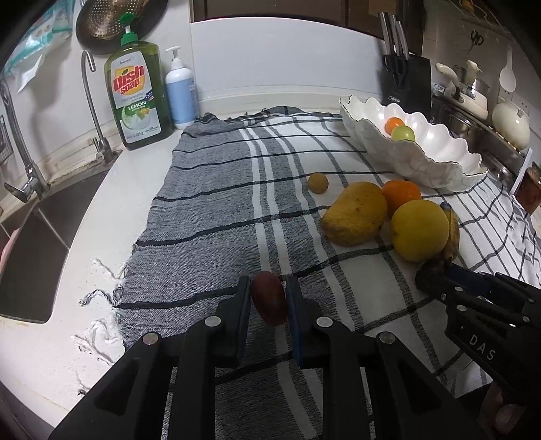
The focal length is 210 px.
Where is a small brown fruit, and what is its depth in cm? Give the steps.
Location: (318, 183)
Endpoints: (317, 172), (317, 194)
Apparent size = 194 - 172 = 22 px
True size ≈ 2.4 cm
Distance = focal length × true size / apparent size = 210 × 2.4 / 22 = 22.9 cm
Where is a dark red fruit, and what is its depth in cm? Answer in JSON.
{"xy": [269, 298], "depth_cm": 10.6}
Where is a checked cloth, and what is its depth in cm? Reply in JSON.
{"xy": [220, 210], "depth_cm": 20.4}
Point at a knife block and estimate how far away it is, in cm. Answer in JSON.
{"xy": [407, 81], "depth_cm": 33.8}
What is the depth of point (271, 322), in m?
0.112
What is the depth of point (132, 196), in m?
0.234
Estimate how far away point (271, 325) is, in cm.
11.4
